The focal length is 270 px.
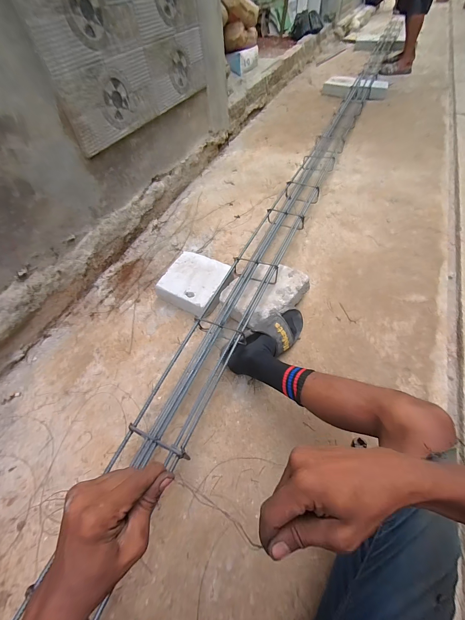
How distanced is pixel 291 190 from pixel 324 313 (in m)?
0.64

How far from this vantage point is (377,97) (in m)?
2.08

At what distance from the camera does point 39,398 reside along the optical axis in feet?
2.63

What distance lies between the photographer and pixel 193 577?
0.55 m

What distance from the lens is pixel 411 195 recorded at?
1299mm

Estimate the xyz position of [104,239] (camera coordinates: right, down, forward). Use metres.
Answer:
(-0.477, -0.264, 1.010)

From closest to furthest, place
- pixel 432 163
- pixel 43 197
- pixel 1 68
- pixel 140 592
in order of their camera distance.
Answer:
pixel 140 592
pixel 1 68
pixel 43 197
pixel 432 163

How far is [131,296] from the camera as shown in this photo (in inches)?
39.81

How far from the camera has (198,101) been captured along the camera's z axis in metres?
1.31

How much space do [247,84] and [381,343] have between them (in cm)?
193.6

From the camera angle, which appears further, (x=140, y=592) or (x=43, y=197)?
(x=43, y=197)

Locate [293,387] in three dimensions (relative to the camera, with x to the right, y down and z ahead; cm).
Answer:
(13.8, 17.5, 61.1)

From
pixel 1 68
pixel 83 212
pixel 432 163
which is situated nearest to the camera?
pixel 1 68

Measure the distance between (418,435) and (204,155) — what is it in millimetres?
1572

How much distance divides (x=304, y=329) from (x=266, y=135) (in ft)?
5.13

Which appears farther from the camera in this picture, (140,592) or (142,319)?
(142,319)

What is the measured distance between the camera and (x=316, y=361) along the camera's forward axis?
0.80m

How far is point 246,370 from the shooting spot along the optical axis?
71.7 centimetres

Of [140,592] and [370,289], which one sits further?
[370,289]

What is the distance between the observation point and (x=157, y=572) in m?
0.56

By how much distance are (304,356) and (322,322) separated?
0.459ft

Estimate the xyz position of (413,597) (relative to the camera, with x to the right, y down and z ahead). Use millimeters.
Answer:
(232, 368, 345)

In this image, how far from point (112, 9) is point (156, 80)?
23.8 centimetres
